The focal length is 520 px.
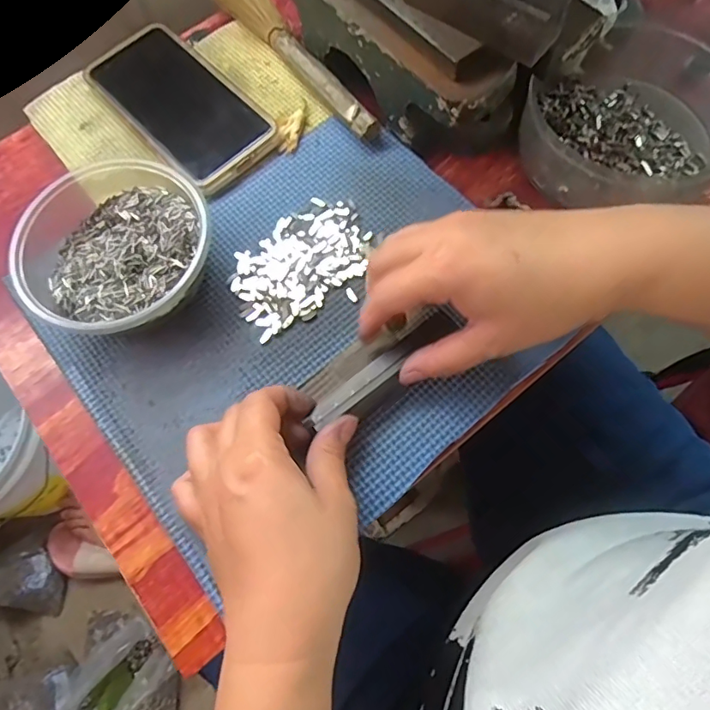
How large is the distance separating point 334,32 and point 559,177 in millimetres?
179

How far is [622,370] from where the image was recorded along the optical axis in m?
0.435

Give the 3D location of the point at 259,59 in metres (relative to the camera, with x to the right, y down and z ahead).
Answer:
(-0.075, -0.233, 0.408)

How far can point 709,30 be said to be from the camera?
0.404m

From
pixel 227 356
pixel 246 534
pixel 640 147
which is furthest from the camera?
pixel 640 147

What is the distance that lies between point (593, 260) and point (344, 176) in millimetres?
194

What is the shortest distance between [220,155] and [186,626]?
29.9cm

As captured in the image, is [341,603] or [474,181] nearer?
[341,603]

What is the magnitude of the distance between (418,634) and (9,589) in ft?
2.692

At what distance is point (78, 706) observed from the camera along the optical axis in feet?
2.542

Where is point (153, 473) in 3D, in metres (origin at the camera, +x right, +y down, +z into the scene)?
(-0.117, 0.069, 0.300)

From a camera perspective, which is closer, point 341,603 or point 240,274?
point 341,603

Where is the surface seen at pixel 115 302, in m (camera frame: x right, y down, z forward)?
(-0.143, -0.031, 0.309)

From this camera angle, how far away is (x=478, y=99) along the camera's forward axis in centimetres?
30.2

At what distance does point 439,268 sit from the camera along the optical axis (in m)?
0.242

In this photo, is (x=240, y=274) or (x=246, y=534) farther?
(x=240, y=274)

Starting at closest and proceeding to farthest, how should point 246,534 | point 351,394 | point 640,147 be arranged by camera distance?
point 246,534
point 351,394
point 640,147

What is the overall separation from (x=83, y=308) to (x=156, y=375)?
0.191ft

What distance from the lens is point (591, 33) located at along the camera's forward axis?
0.319m

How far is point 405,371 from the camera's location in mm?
284

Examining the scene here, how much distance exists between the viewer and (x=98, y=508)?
0.304 meters

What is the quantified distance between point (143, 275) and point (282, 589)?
0.200 meters

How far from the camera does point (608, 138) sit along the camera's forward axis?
363 mm
